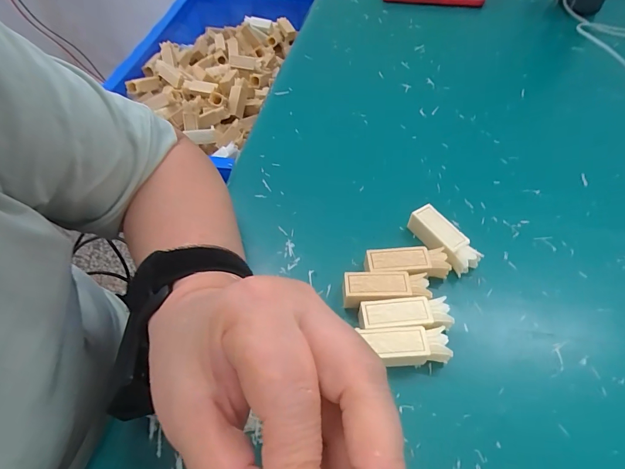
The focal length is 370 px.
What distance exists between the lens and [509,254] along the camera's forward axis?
0.986ft

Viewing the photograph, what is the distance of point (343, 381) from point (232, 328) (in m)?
0.038

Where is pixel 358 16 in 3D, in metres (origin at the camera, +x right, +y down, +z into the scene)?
(0.074, -0.352, 0.592)

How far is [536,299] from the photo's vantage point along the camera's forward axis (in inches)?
10.91

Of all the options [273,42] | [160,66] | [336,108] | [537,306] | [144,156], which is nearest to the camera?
[144,156]

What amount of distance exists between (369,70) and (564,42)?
0.970 feet

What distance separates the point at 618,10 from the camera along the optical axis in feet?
2.163

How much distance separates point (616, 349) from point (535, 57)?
42.9cm

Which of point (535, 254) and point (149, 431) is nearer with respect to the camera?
point (149, 431)

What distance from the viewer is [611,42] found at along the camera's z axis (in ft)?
1.722

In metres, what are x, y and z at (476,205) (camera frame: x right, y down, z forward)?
(0.150, -0.027, 0.336)

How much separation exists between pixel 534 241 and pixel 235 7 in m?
0.868

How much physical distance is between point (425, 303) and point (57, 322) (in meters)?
0.228

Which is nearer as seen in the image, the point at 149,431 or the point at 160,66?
the point at 149,431

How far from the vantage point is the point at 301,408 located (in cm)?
10.1

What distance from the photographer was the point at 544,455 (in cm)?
21.5

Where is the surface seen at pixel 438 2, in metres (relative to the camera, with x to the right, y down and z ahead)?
(0.210, -0.389, 0.613)

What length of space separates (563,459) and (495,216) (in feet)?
0.607

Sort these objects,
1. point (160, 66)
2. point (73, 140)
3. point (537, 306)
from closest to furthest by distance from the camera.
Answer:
point (73, 140), point (537, 306), point (160, 66)

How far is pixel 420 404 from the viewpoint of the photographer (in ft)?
0.762

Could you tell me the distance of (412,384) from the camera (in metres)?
0.239

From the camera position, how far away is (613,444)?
0.718 feet

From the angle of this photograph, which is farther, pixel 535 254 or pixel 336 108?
pixel 336 108
